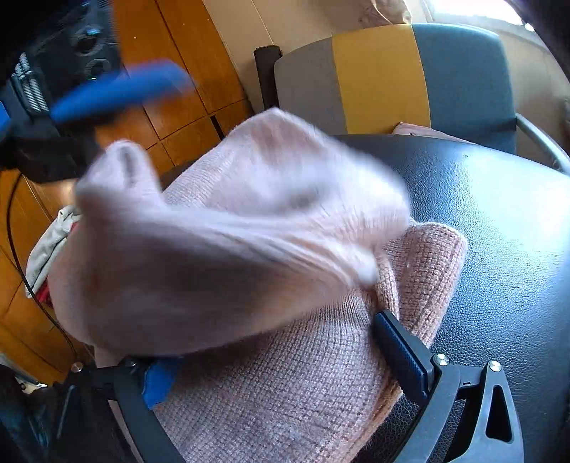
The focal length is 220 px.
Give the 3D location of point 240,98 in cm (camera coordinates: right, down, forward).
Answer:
(-31.7, -107.4, 129.5)

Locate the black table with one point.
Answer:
(499,232)

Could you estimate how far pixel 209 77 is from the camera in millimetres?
1080

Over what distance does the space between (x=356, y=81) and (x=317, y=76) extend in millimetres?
201

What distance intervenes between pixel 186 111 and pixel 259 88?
0.532m

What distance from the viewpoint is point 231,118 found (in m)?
1.307

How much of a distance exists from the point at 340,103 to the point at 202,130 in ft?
2.833

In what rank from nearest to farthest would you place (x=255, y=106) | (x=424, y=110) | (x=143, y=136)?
(x=424, y=110), (x=143, y=136), (x=255, y=106)

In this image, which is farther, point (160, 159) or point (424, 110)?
point (160, 159)

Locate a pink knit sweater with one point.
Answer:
[303,374]

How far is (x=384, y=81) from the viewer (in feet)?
2.300

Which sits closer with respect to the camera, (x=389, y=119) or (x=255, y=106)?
(x=389, y=119)

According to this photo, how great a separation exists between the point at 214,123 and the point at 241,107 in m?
0.252

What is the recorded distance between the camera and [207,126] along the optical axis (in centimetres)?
121.2

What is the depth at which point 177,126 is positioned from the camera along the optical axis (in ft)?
3.538

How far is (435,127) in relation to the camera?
0.696 m

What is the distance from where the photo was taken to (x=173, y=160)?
114.1 centimetres

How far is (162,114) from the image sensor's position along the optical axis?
0.986 metres

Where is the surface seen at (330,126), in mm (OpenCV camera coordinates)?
(240, -631, 1002)
